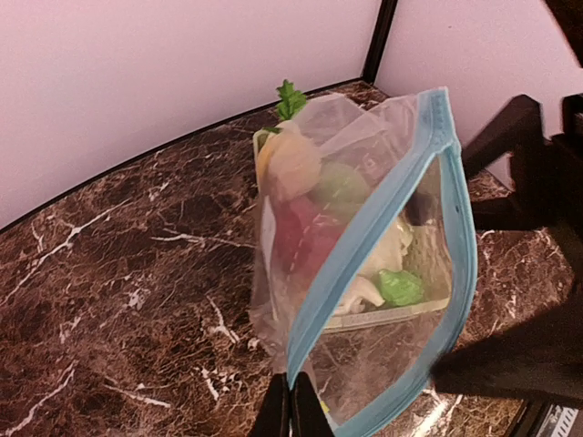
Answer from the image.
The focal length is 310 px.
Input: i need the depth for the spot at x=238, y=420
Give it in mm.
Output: 290
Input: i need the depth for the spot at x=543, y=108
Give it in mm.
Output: 468
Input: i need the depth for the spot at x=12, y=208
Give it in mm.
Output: 405
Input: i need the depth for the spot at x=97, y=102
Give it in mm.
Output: 419
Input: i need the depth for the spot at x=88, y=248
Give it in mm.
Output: 394
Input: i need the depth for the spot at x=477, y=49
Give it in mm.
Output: 535
